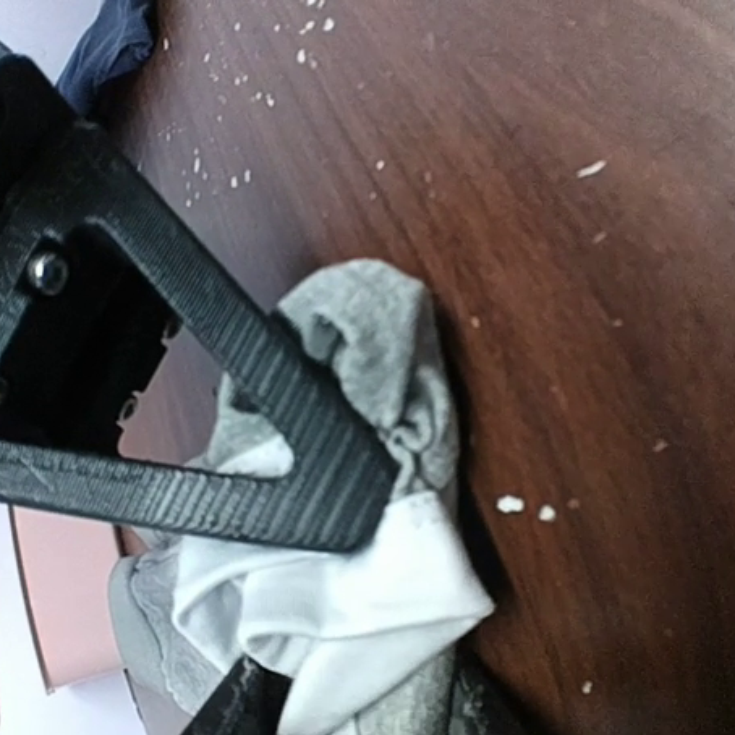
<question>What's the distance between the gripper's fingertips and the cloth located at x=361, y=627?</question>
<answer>1.2 in.</answer>
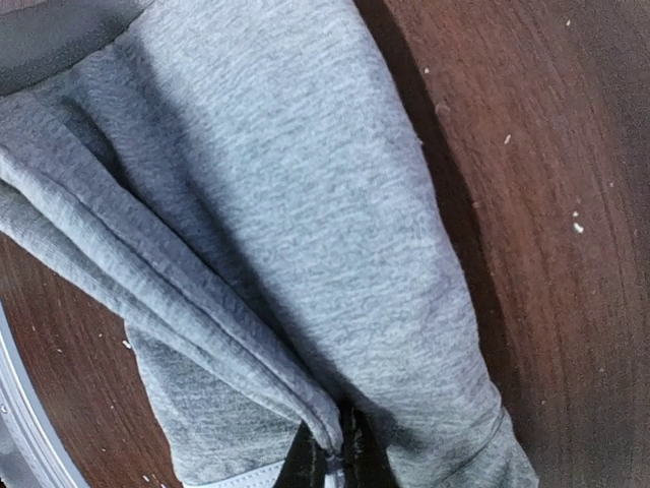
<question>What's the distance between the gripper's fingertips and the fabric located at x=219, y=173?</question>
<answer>3.1 in.</answer>
